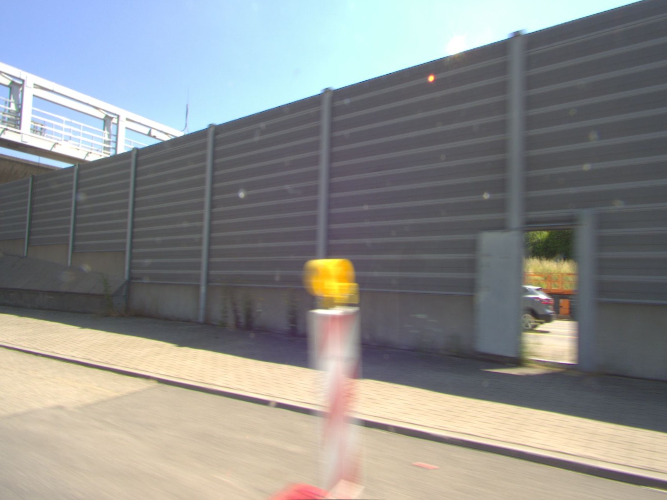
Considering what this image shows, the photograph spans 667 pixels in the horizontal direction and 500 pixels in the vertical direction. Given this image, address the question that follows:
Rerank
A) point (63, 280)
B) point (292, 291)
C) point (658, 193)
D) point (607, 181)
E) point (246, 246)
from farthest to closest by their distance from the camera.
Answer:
point (63, 280), point (246, 246), point (292, 291), point (607, 181), point (658, 193)

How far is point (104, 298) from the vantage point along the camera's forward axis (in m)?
13.2

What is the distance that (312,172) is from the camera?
945 cm

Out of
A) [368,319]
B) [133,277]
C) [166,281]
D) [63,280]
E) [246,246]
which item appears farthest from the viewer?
[63,280]

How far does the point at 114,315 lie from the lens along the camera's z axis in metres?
12.7

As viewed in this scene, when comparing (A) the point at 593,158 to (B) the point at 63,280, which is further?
(B) the point at 63,280

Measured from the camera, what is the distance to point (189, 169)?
12159 mm

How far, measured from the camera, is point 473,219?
7240mm

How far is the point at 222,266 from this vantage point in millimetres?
10955

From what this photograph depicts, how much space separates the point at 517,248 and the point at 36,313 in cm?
1515

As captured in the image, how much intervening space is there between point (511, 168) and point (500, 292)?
6.56 ft

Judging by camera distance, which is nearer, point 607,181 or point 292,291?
point 607,181

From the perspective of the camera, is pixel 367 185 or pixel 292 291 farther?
pixel 292 291

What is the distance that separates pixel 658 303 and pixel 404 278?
12.7 ft

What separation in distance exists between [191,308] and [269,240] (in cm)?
328

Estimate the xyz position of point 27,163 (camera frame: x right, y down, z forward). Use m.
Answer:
(-22.99, -6.27, 30.87)

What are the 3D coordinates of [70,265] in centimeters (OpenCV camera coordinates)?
(-1010, 56, 1571)

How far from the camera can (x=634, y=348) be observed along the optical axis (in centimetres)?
573

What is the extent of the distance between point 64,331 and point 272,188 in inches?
235

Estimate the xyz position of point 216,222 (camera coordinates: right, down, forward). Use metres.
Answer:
(-3.20, -0.72, 11.25)

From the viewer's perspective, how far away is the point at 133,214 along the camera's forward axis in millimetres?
13709

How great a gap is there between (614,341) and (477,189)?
120 inches

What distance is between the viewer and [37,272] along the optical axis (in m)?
16.3
